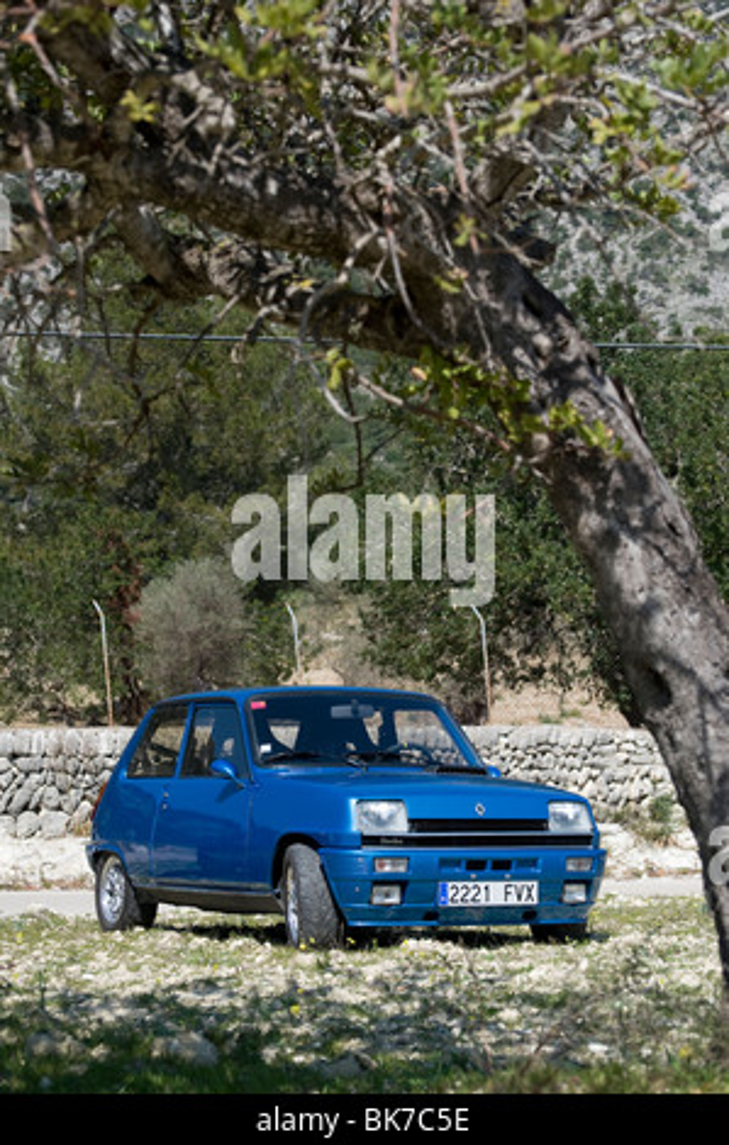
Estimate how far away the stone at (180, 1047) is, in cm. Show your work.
Endpoints: (153, 1041), (217, 1052)
Real size ≈ 22.9 cm
Size in the image = sqrt((217 - 153)^2 + (1052 - 1041)^2) = 65 px
Focal length ≈ 2930 px
Depth = focal length * real size / size in the image = 2930 * 22.9 / 65 = 1032.3 cm
